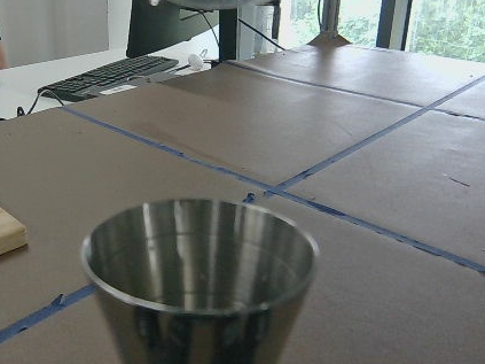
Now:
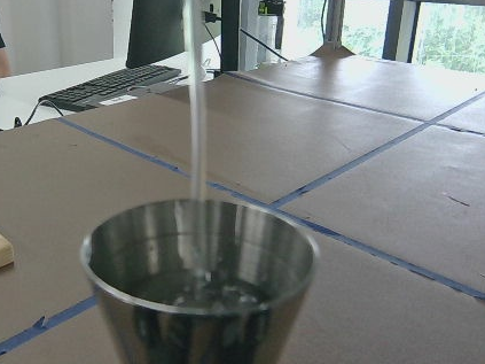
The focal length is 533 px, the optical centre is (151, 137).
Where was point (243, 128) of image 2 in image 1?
[245, 114]
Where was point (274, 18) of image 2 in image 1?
[271, 8]
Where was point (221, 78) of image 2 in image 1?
[220, 67]
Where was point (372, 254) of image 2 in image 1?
[377, 232]
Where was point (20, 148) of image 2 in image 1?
[25, 136]
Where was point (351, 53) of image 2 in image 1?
[347, 42]
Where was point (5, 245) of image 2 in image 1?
[18, 227]
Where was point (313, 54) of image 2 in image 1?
[310, 43]
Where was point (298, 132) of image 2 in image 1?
[299, 118]
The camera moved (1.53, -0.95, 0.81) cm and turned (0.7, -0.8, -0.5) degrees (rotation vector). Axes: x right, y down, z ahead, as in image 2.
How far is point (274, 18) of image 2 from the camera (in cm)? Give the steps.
In image 1: (271, 8)
Lens distortion: small
Without the rotation = (271, 8) rotated by (-0.7, 0.8, 0.5) degrees = (280, 16)
Shift in x = 280 - 274 = 6 px, too small to triangulate
Depth ≈ 138.3 cm
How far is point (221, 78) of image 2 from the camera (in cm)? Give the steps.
In image 1: (220, 67)
Lens distortion: small
Without the rotation = (220, 67) rotated by (-0.7, 0.8, 0.5) degrees = (228, 74)
Shift in x = 228 - 221 = 7 px, too small to triangulate
Depth ≈ 106.3 cm
